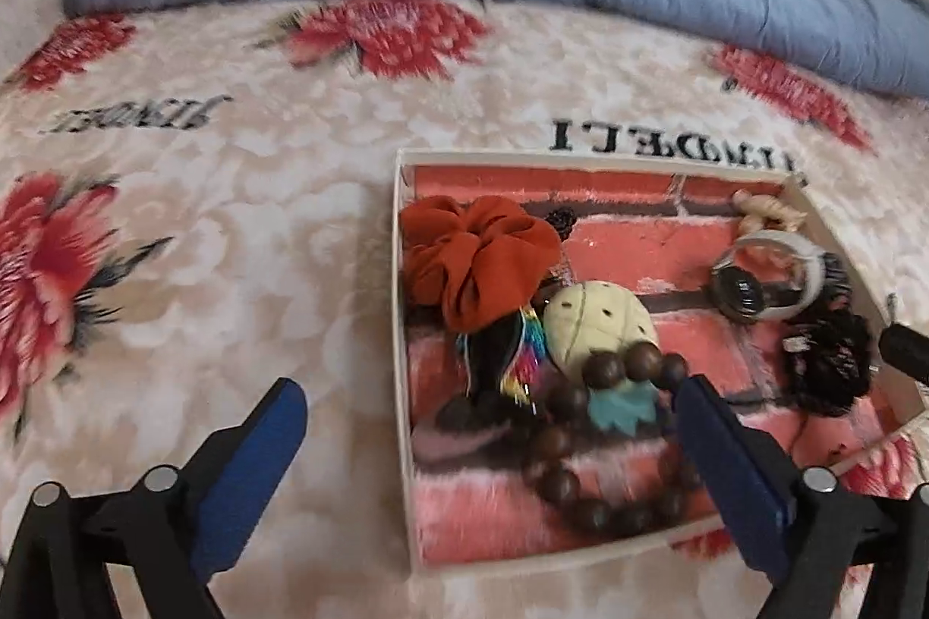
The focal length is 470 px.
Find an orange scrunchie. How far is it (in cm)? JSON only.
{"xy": [478, 261], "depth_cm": 20.6}
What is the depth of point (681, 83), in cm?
50.0
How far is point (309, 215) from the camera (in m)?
0.293
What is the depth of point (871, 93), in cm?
66.9
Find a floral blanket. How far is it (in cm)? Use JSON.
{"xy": [145, 230], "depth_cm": 26.6}
